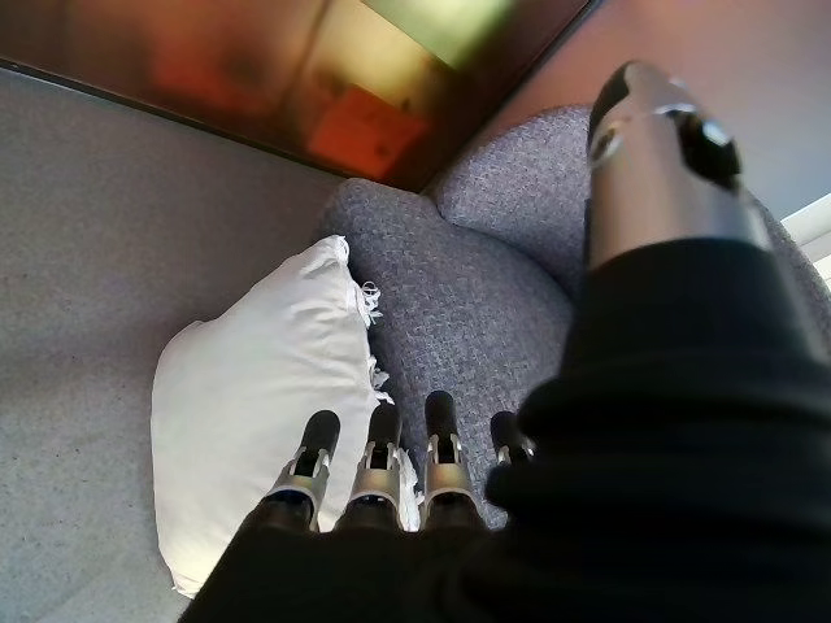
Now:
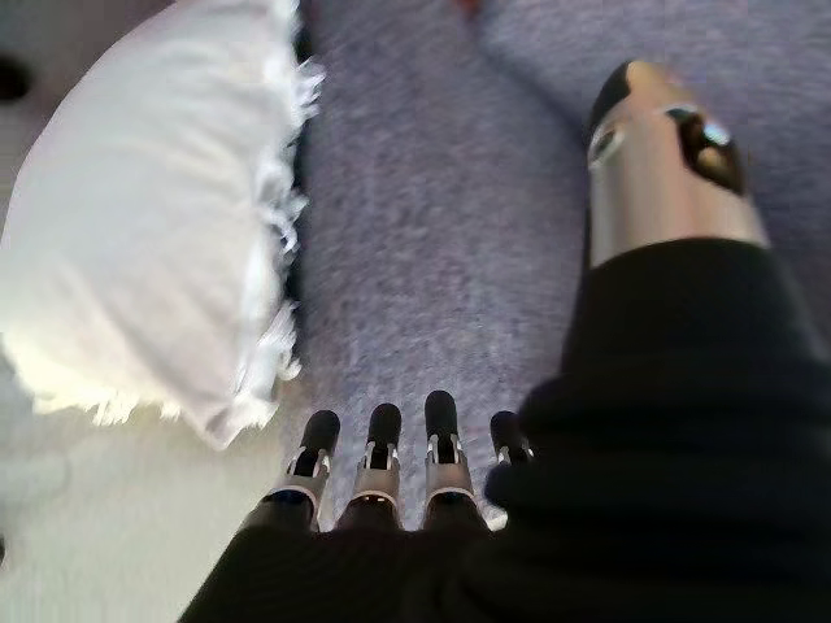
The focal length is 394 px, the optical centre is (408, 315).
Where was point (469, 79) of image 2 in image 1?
[453, 252]
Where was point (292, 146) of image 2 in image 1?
[369, 340]
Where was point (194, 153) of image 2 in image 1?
[331, 375]
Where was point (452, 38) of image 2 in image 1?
[433, 229]
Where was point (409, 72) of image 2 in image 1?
[424, 268]
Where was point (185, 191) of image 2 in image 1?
[335, 402]
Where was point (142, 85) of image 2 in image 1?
[281, 340]
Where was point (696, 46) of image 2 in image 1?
[582, 187]
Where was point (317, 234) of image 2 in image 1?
[410, 396]
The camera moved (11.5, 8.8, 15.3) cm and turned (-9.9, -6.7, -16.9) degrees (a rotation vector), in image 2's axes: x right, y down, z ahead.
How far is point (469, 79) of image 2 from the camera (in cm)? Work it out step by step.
In image 1: (453, 252)
Lens distortion: small
Without the rotation = (453, 252) rotated by (9.9, 6.7, 16.9) degrees = (531, 202)
Disparity in y = 202 - 79 = 123 px
Pixels from centre = 202 - 315 = -113 px
Depth = (focal length * move down - pixels from centre * move ahead) / disparity = (394 * 8.8 - (-113) * 15.3) / 123 = (3467.2 - (-1728.9)) / 123 = 5196.1 / 123 = 42.2 cm
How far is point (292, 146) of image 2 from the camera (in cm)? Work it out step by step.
In image 1: (369, 340)
Lens distortion: small
Without the rotation = (369, 340) rotated by (9.9, 6.7, 16.9) degrees = (419, 267)
Disparity in x = 419 - 292 = 127 px
Pixels from centre = 419 - 408 = 11 px
Depth = (focal length * move right - pixels from centre * move ahead) / disparity = (394 * 11.5 - 11 * 15.3) / 127 = (4531 - 168.3) / 127 = 4362.7 / 127 = 34.4 cm
